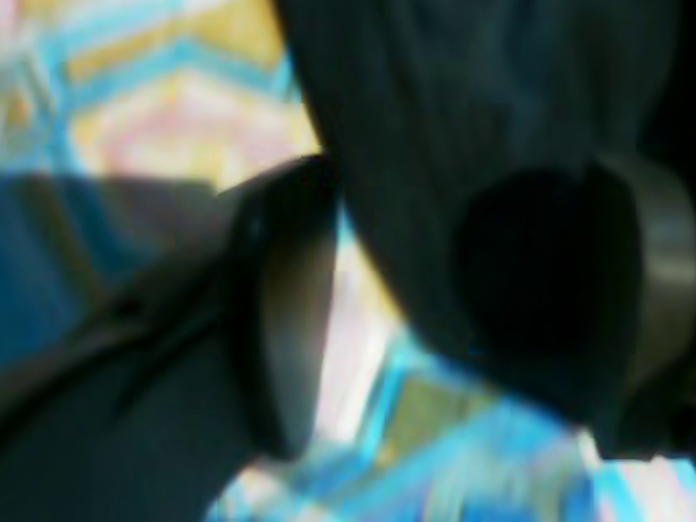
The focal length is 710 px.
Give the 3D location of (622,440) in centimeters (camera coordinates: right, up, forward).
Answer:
(3.6, -2.4, 8.9)

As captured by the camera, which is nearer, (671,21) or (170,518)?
(170,518)

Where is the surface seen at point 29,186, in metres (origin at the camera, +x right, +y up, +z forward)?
(-0.044, 0.011, 0.111)

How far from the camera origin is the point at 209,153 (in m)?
0.112

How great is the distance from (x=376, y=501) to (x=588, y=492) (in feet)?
0.120

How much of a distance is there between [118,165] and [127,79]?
1.3 cm

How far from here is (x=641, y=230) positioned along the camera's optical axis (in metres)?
0.080

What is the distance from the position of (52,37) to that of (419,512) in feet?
0.299

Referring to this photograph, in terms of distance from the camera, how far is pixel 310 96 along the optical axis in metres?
0.110

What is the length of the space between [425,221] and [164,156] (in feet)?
0.131

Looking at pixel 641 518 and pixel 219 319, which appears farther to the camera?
pixel 641 518

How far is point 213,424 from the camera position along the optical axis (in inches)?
3.57

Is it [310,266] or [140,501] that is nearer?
[140,501]

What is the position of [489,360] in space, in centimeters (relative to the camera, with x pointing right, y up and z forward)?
(2.4, -1.6, 11.6)

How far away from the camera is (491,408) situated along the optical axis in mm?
117

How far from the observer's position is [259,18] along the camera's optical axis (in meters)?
0.111

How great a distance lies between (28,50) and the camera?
0.360 feet

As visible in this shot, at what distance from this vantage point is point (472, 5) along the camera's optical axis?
0.105 meters

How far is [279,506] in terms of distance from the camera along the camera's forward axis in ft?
0.385
